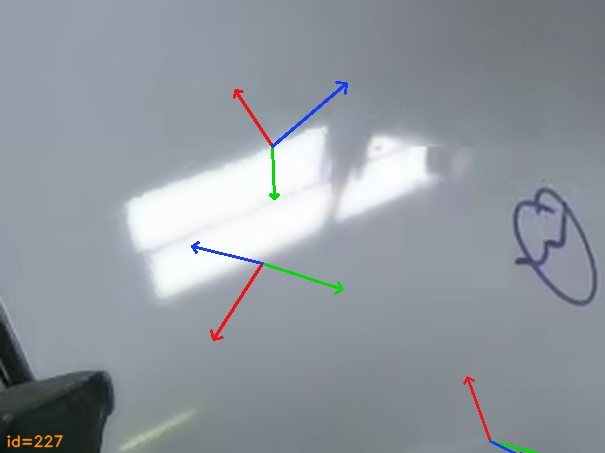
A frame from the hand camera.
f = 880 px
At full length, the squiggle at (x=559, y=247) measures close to 2.9 centimeters.
